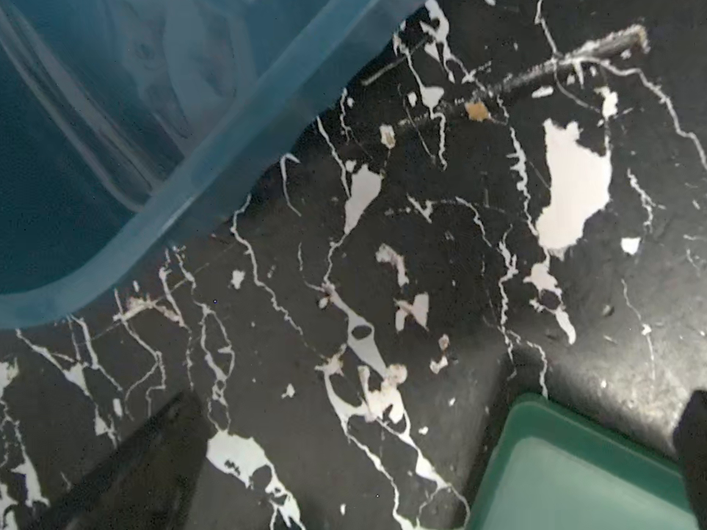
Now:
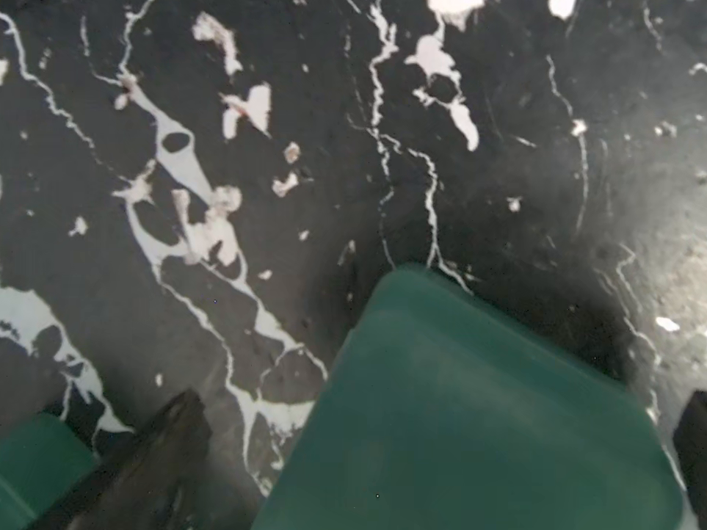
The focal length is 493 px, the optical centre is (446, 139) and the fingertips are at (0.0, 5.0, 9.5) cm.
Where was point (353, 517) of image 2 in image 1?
out of view
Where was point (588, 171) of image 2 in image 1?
[654, 360]
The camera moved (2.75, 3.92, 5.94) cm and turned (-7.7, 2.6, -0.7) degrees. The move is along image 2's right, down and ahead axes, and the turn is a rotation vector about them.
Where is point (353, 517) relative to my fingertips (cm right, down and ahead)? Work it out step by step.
Match in image 1: out of view, so can't triangulate
Estimated depth ≈ 9.3 cm
Right of the camera ≈ -1.7 cm
Down from the camera ≈ 6.7 cm
Offset = (right, down, depth) - fingertips = (-1.7, 6.7, 9.3) - (0.0, 5.0, 9.5) = (-1.7, 1.7, -0.2) cm
Would closing now pinch that exact spot? maybe
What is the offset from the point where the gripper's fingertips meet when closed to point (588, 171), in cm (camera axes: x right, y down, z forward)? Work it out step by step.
Match in image 1: (654, 360)
Lens distortion: small, but non-square pixels can throw off triangulation
Estimated depth ≈ 11.1 cm
Right of the camera = (x - centre x) · depth / focal length = (588 - 446) · 11.1 / 493 = 3.2 cm
Down from the camera = (y - centre y) · depth / focal length = (171 - 139) · 11.1 / 493 = 0.7 cm
Offset = (right, down, depth) - fingertips = (3.2, 0.7, 11.1) - (0.0, 5.0, 9.5) = (3.2, -4.3, 1.6) cm
Would closing now pinch that exact spot? no
